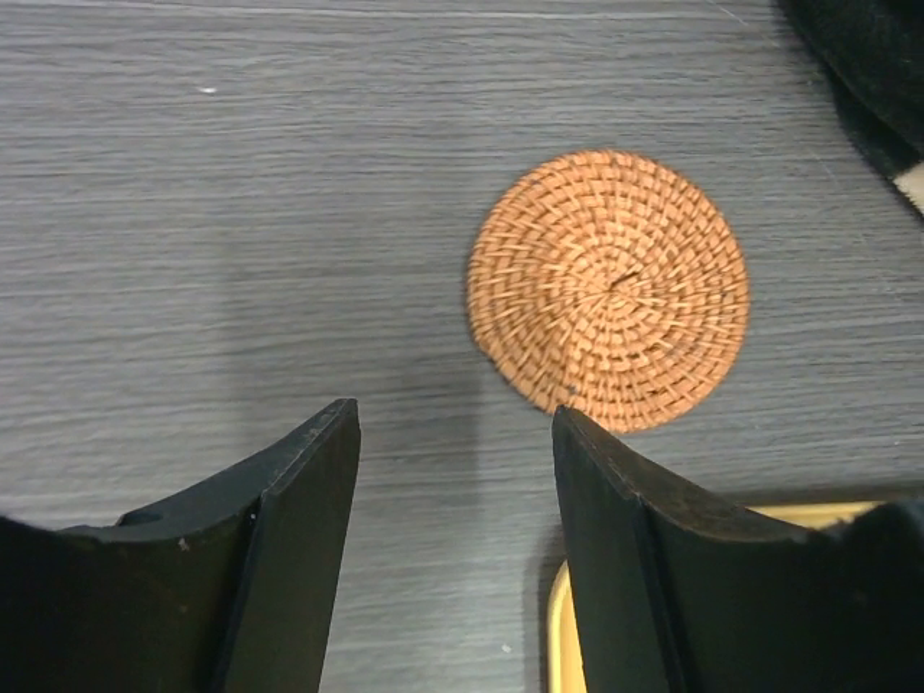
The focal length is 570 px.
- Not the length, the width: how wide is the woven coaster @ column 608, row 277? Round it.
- 10 centimeters
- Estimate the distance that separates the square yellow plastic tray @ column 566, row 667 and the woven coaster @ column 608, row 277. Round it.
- 13 centimeters
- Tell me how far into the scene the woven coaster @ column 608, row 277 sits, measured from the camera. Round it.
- 19 centimeters
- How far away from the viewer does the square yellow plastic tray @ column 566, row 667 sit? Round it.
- 18 centimeters
